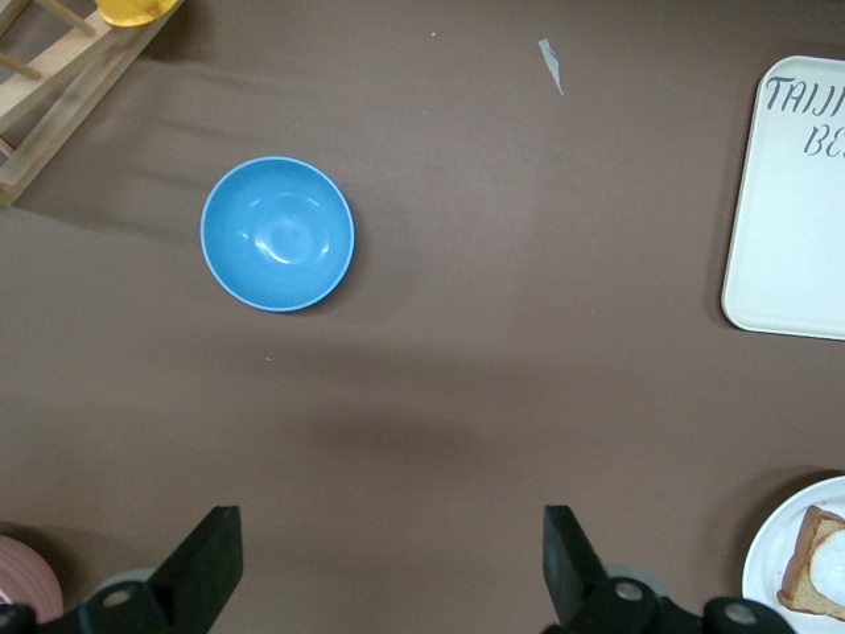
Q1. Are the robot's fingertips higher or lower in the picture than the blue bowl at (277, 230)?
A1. The robot's fingertips are lower in the picture.

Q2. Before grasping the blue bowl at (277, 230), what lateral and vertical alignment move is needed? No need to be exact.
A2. That's 0.13 m to the left and 0.12 m up.

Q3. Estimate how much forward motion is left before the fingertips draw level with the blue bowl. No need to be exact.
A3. 0.33 m more.

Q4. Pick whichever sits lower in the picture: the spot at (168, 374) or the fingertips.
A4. The fingertips are lower in the picture.

